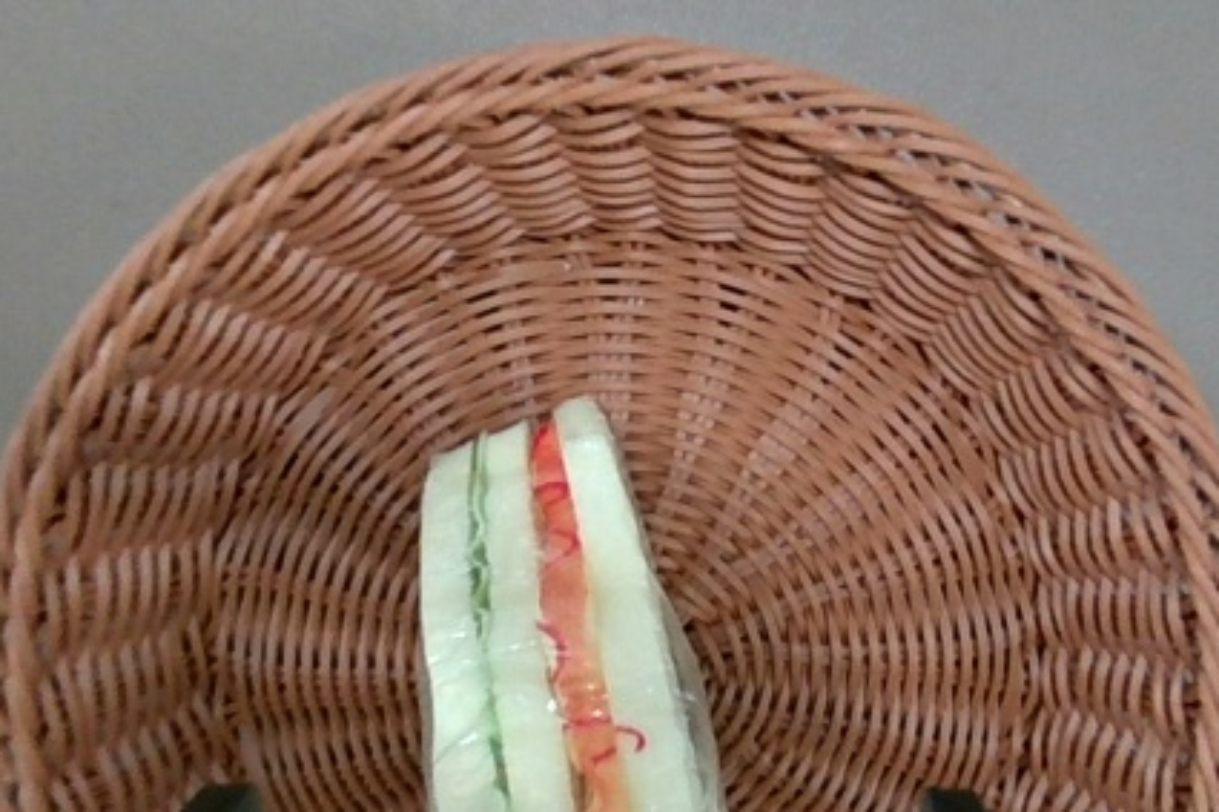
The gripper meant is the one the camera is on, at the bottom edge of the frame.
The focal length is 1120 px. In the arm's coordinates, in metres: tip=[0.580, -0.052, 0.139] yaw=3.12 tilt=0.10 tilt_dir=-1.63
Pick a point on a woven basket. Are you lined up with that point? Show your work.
Woven basket: at (933, 471)
Spot straight below the gripper: (618, 693)
Gap right in the picture ≈ 0.078 m
Gap up in the picture ≈ 0.038 m
Picture right, in the arm's axes = (cos(yaw), sin(yaw)) = (cos(3.12), sin(3.12)) = (-1.000, 0.022)
Picture up, in the arm's axes = (-sin(yaw), cos(yaw)) = (-0.022, -1.000)
Move = gap right × picture right + gap up × picture up = 0.078 × (-1.000, 0.022) + 0.038 × (-0.022, -1.000) = (-0.079, -0.036) m
Target = tip + move = (0.580, -0.052) + (-0.079, -0.036) = (0.501, -0.088) m
Distance to move = √((-0.079)² + (-0.036)²) = 0.087 m
Lined up (within 0.02 m)? 0.087 ≥ 0.02, so no
